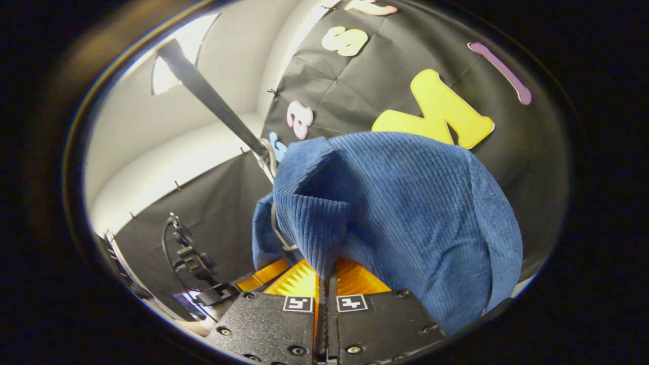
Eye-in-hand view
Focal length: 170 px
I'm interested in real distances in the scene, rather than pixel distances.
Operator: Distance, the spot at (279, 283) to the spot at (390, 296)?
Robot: About 7 centimetres
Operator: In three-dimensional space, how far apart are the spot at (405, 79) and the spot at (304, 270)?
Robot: About 60 centimetres
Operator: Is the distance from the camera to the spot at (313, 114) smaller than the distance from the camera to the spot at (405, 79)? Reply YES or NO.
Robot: NO
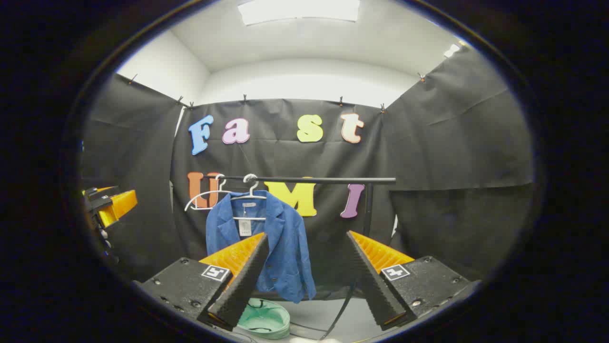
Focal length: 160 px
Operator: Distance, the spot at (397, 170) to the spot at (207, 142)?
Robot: About 143 centimetres
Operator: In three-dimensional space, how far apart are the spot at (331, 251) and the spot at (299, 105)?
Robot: About 132 centimetres
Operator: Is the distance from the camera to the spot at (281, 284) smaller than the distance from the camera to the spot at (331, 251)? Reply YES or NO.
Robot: YES
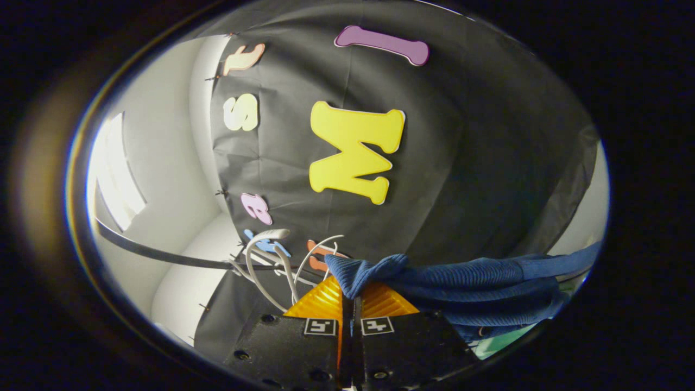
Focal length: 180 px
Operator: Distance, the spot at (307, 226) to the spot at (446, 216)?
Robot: About 59 centimetres
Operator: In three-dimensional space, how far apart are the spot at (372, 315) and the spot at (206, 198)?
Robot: About 256 centimetres
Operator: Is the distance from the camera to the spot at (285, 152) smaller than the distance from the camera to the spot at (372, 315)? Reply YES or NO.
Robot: NO
